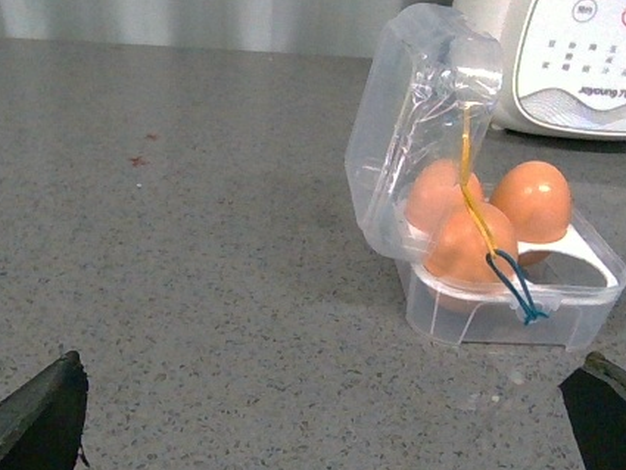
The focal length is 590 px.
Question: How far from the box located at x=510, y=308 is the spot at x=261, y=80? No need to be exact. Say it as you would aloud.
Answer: Forty-four centimetres

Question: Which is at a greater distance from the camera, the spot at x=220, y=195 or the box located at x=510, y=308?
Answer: The spot at x=220, y=195

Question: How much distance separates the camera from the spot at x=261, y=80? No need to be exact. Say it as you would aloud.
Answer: Sixty-three centimetres

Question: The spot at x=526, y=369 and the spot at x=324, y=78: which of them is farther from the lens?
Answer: The spot at x=324, y=78

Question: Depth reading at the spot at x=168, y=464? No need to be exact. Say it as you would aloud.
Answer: Twenty centimetres

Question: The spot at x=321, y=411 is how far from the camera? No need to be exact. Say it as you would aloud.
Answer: Twenty-three centimetres

